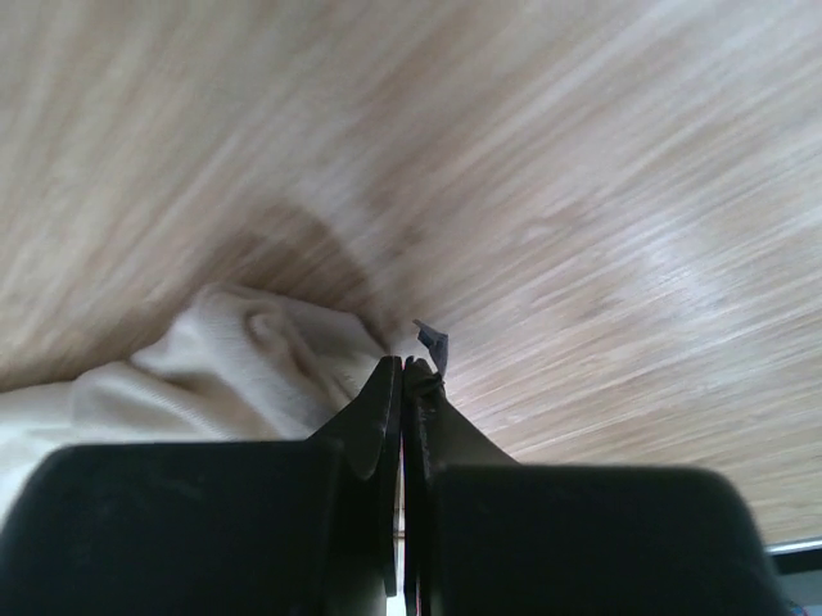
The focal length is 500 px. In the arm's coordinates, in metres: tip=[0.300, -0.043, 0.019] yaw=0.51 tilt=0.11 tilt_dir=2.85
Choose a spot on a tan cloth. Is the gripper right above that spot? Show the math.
Tan cloth: at (252, 365)
Where the gripper would land: (405, 348)
Error right in the image ≈ -0.039 m
Error up in the image ≈ 0.015 m, ignoring height (the point only appears below the landing spot because of the viewpoint)
Image right, in the arm's axes = (cos(yaw), sin(yaw)) = (cos(0.51), sin(0.51)) = (0.873, 0.488)
Image up, in the arm's axes = (-sin(yaw), cos(yaw)) = (-0.488, 0.873)
Move = error right * image right + error up * image up = -0.039 * (0.873, 0.488) + 0.015 * (-0.488, 0.873) = (-0.041, -0.006) m
New position = tip + move = (0.300, -0.043) + (-0.041, -0.006) = (0.259, -0.049) m
Length of the move = sqrt((-0.041)^2 + (-0.006)^2) = 0.041 m
Lined up (within 0.02 m)? 0.041 >= 0.02, so no
